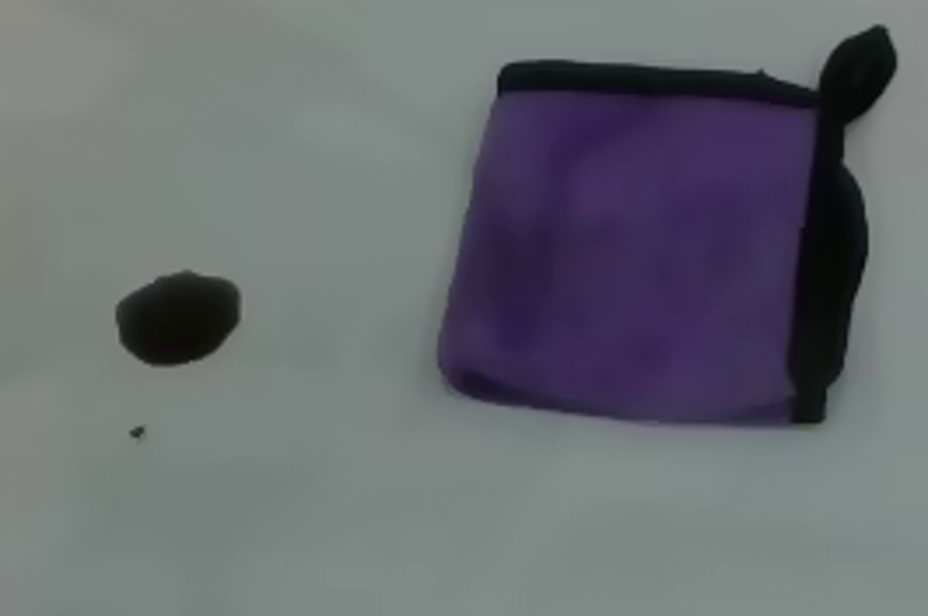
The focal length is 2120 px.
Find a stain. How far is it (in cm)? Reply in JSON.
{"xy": [176, 320], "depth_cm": 60.9}
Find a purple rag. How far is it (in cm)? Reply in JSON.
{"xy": [667, 246], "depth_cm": 59.9}
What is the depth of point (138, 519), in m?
0.573
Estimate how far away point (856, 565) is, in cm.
54.8
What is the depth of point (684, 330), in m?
0.584
